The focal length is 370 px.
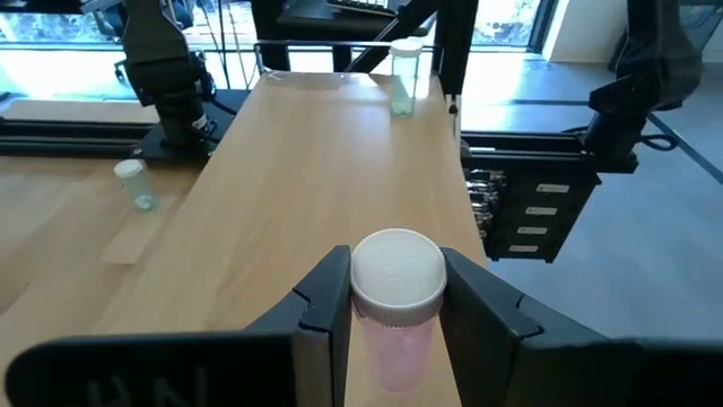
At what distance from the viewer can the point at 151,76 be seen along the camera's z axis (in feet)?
1.442

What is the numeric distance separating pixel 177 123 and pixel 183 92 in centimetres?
5.0

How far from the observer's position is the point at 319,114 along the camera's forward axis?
34.2 centimetres

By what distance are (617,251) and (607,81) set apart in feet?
6.060

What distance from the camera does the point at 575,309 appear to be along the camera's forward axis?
130.4cm

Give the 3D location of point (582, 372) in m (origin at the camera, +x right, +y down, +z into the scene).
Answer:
(0.028, 0.022, 0.047)

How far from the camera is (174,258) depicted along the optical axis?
21.4 cm

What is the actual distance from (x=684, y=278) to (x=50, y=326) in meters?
1.882

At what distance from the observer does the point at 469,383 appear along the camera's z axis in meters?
0.084

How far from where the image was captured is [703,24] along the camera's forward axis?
255.3 cm

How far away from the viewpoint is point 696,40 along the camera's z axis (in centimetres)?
262.8

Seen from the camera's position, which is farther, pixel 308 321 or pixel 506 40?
pixel 506 40

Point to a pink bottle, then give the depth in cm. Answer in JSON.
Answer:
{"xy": [397, 305], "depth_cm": 9.2}

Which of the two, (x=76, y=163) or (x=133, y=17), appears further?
(x=76, y=163)

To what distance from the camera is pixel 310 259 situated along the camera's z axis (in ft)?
0.707

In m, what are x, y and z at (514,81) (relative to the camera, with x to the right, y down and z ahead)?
(1.115, -0.932, 2.710)

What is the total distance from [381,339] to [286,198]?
0.167m

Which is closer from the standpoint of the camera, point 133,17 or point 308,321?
point 308,321
